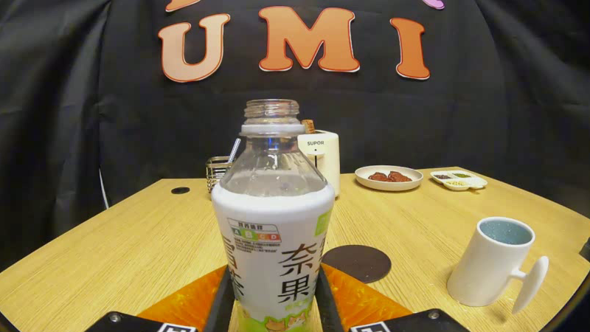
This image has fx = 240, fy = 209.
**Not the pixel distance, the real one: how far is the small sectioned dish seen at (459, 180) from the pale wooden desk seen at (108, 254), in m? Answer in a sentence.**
A string stretched from the small sectioned dish seen at (459, 180) to the pale wooden desk seen at (108, 254) would measure 0.80 m.

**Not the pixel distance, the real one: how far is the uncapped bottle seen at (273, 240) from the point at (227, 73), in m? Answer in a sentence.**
A string stretched from the uncapped bottle seen at (273, 240) to the point at (227, 73) would measure 0.80 m.

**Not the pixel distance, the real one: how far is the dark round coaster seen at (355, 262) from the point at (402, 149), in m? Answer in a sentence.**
A string stretched from the dark round coaster seen at (355, 262) to the point at (402, 149) would measure 0.68 m.

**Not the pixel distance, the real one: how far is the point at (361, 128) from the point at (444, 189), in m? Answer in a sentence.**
A string stretched from the point at (361, 128) to the point at (444, 189) would measure 0.39 m.

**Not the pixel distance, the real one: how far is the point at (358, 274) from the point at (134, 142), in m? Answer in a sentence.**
A string stretched from the point at (358, 274) to the point at (134, 142) would measure 0.90 m.

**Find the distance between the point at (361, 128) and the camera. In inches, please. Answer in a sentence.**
The point at (361, 128) appears at a camera distance of 32 in.

